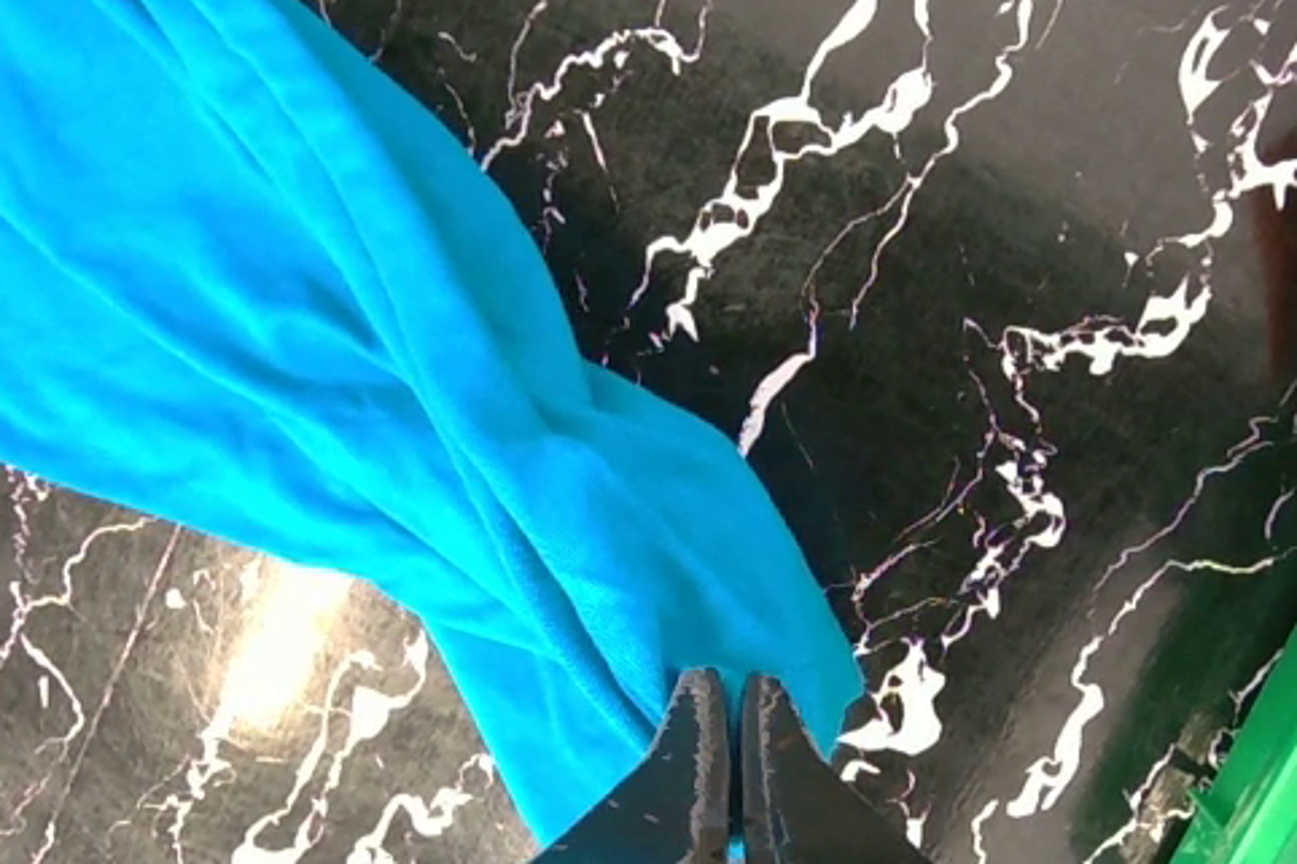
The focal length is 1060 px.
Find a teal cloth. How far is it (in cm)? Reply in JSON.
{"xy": [203, 278], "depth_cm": 33.7}
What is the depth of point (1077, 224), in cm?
32.5
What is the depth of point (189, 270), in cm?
33.8
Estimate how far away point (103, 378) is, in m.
0.35
